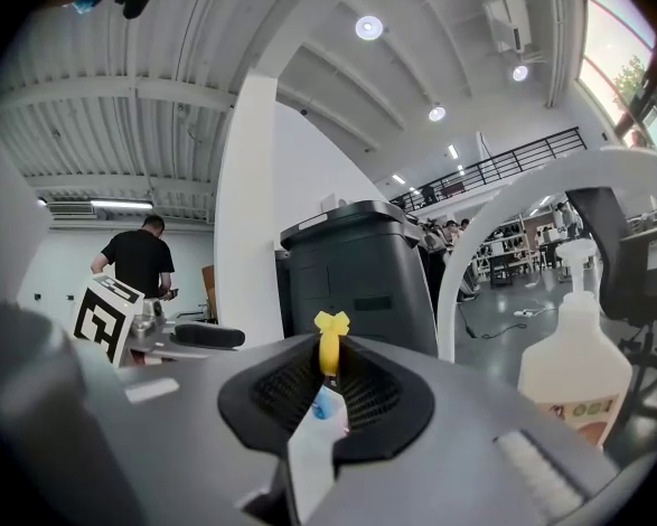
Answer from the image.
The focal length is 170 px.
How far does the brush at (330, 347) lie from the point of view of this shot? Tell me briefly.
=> Looks like 0.10 m.
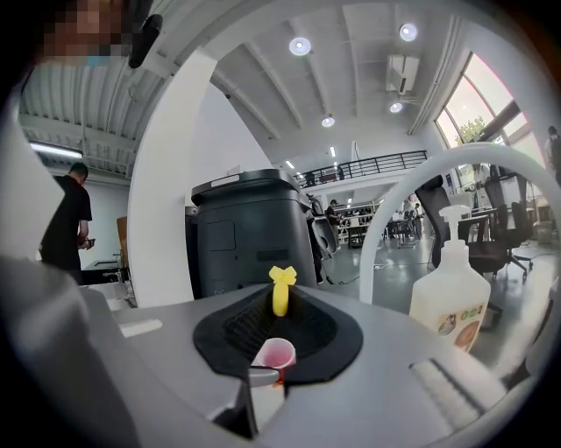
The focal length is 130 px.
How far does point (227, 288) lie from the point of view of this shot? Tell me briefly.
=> Looks like 0.49 m.
